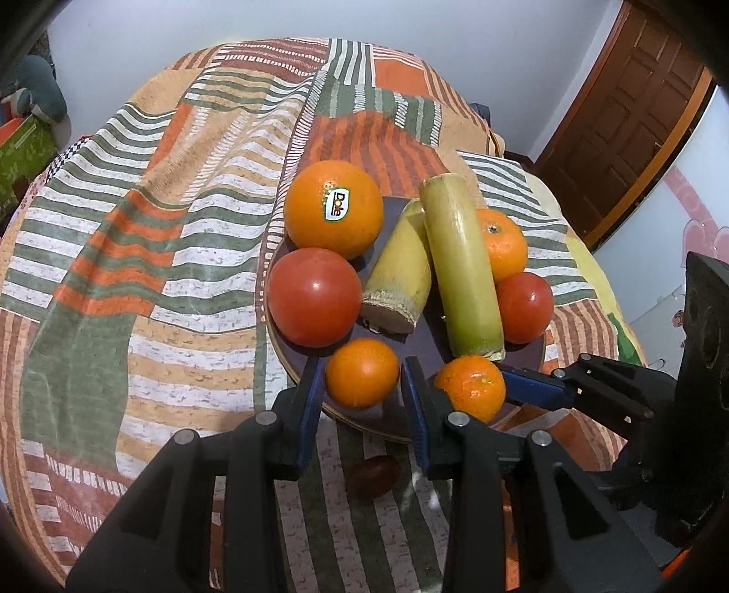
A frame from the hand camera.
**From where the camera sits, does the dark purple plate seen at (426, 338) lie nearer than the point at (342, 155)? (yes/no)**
Yes.

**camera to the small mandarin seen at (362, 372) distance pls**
111 millimeters.

